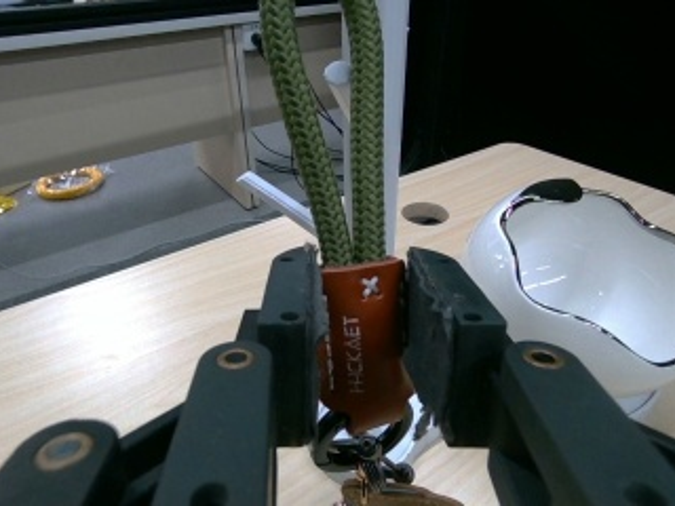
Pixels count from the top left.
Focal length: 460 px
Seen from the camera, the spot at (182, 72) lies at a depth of 142.6 cm.
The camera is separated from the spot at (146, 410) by 28.9 cm.
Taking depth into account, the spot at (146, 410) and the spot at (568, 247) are 30.2 cm apart.
